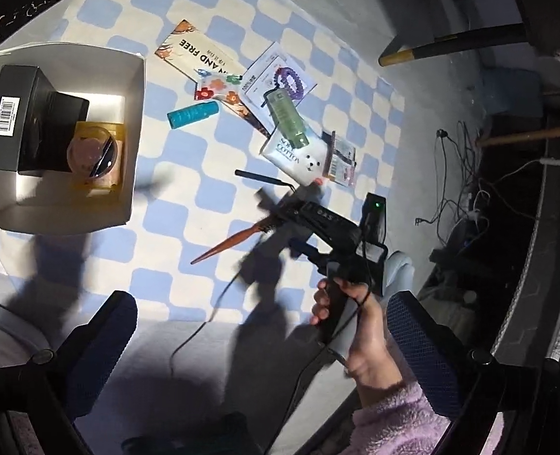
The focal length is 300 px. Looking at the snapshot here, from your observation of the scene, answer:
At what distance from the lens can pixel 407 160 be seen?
640 mm

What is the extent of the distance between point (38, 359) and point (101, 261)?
30.4cm

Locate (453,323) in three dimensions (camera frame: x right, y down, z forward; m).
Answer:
(0.512, 0.290, 0.755)

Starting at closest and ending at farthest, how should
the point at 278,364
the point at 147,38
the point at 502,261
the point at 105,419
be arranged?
the point at 147,38, the point at 105,419, the point at 278,364, the point at 502,261

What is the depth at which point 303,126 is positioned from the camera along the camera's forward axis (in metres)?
0.420

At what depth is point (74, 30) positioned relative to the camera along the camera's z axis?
0.771 ft

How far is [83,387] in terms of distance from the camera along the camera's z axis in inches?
2.63

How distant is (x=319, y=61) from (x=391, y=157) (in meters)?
0.260

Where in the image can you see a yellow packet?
(110, 130)

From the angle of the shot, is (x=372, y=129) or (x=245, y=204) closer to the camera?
(x=245, y=204)

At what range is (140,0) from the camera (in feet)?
0.888

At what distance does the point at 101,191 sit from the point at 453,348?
348 mm

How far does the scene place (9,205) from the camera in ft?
0.762

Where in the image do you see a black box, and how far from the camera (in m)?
(16, 112), 0.150 m

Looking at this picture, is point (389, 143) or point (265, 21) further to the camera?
point (389, 143)

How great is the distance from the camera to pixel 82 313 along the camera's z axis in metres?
0.320

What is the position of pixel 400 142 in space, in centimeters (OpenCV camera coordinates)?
(26.9, -18.3, 61.5)

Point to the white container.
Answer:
(134, 97)

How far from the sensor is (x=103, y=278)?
0.331 metres

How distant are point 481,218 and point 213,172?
92.6cm
